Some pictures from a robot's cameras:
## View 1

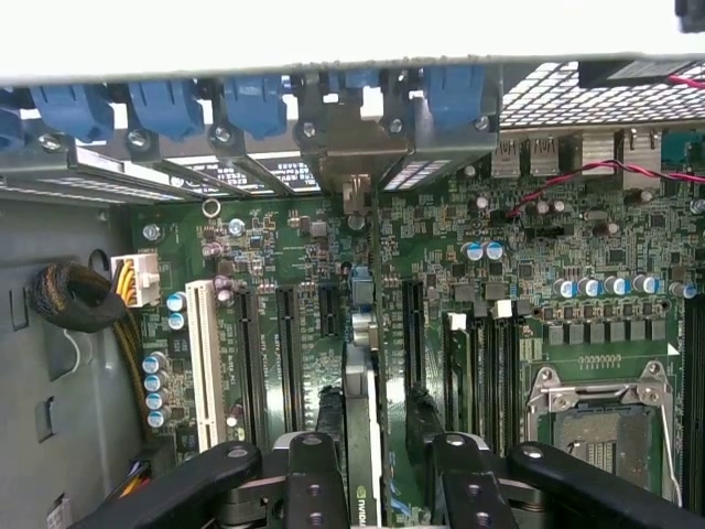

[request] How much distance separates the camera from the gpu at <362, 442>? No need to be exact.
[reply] 15 centimeters or so.
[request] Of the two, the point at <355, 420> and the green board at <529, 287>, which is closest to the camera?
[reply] It's the point at <355, 420>.
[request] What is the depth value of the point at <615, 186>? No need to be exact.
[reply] Maybe 19 centimeters.
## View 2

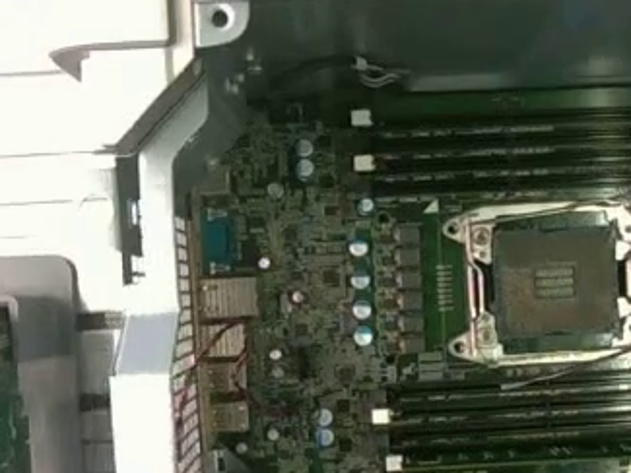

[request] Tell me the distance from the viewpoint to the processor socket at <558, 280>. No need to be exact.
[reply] Around 35 centimeters.
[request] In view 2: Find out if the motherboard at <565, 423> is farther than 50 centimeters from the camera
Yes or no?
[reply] No.
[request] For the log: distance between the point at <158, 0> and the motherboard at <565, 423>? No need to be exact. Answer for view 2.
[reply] Just about 26 centimeters.
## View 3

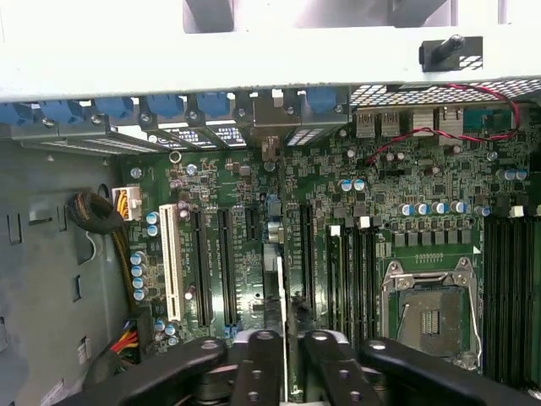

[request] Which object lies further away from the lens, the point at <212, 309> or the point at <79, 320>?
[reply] Probably the point at <212, 309>.
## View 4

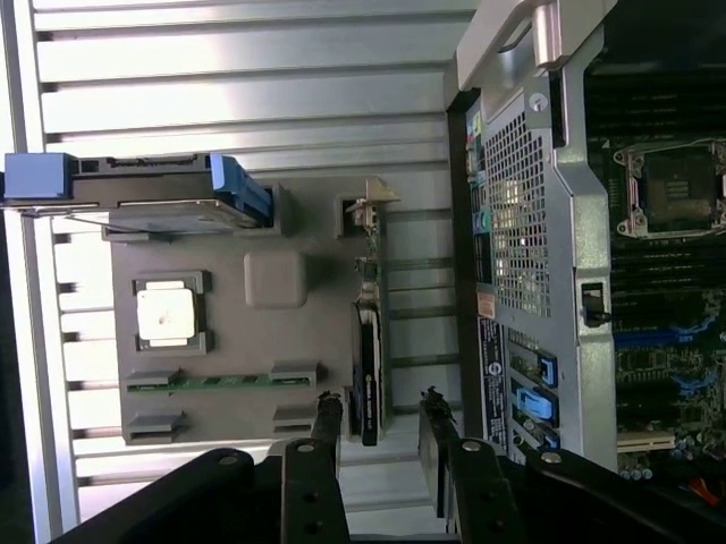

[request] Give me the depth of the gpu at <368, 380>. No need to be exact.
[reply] Close to 28 centimeters.
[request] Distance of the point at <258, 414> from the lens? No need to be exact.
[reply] It's about 36 centimeters away.
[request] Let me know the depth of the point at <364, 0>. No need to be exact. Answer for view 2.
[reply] 22 centimeters, roughly.
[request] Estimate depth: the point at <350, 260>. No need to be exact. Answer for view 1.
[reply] Around 21 centimeters.
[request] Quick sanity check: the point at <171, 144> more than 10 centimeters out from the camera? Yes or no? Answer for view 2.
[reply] Yes.
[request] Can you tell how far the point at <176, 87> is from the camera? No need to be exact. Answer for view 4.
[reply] Depth: 35 centimeters.
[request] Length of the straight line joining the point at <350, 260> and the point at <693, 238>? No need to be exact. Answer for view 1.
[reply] They're about 17 centimeters apart.
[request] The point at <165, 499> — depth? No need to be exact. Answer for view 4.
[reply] 8 centimeters or so.
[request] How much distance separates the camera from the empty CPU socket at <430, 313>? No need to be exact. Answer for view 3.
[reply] Roughly 26 centimeters.
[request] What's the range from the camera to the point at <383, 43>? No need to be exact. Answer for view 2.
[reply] 28 centimeters, roughly.
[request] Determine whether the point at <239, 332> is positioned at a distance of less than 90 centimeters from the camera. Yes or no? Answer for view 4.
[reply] Yes.
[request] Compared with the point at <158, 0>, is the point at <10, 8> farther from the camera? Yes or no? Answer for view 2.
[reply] Yes.
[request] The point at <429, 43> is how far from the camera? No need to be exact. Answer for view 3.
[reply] About 10 centimeters.
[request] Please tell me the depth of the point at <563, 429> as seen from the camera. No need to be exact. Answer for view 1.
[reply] Roughly 22 centimeters from the viewpoint.
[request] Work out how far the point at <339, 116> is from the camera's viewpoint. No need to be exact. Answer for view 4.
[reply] It's about 36 centimeters away.
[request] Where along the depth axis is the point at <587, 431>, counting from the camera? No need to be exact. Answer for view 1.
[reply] About 22 centimeters from the camera.
